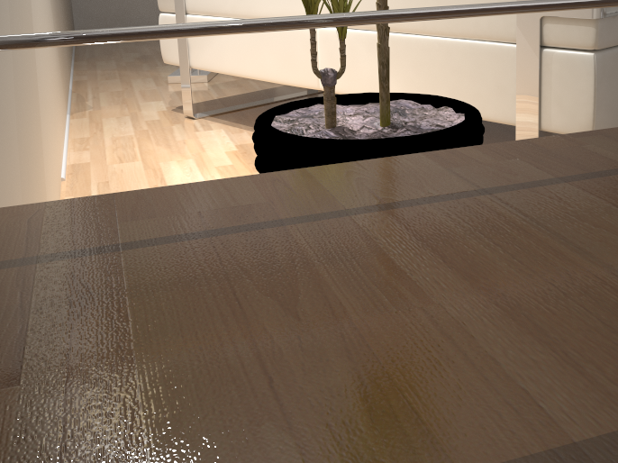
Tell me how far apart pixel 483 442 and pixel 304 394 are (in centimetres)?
7

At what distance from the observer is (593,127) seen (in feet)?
5.30

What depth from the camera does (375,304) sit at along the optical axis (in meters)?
0.39

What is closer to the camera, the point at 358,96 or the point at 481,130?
the point at 481,130

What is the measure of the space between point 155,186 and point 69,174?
0.30 metres

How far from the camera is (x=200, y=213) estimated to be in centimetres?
53

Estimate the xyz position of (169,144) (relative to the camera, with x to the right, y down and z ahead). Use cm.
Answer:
(-44, -27, 251)

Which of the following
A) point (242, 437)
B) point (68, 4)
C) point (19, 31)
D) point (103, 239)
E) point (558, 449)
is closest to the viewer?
point (558, 449)

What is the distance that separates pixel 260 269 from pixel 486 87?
4.80 feet

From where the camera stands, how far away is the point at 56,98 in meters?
2.32

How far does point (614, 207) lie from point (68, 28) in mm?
4040

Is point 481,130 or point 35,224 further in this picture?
point 481,130

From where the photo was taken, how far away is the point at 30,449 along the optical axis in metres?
0.31

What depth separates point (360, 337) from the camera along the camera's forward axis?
36 cm

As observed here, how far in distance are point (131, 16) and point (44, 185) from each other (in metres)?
4.47

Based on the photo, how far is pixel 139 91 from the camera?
338 cm

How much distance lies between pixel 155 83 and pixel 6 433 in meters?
3.37

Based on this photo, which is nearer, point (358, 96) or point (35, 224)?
point (35, 224)

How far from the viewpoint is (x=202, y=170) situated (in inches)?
87.3

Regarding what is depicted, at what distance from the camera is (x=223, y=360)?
1.16ft

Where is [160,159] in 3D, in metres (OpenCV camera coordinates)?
(-0.43, -0.21, 2.34)

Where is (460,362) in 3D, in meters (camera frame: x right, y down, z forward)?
(0.06, 0.05, 0.34)

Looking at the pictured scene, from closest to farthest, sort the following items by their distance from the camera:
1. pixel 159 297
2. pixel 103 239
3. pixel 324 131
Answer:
pixel 159 297
pixel 103 239
pixel 324 131
